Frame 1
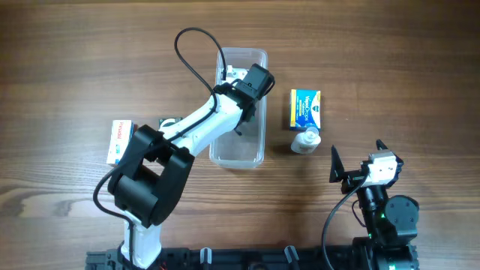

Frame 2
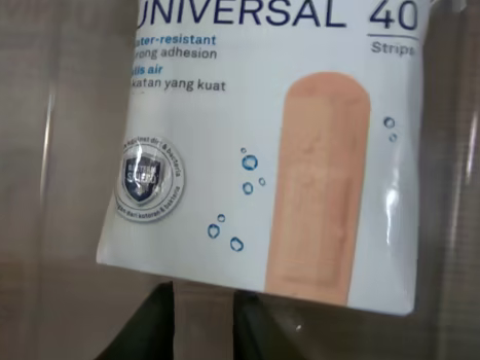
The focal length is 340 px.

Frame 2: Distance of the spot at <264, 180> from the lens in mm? About 81 mm
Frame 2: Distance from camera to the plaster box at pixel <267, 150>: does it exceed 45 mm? Yes
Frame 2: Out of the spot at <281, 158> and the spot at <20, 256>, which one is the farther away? The spot at <20, 256>
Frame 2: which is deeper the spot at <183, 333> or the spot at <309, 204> The spot at <183, 333>
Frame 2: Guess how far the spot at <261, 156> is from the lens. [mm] About 80 mm
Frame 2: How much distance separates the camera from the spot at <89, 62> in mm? About 135 mm
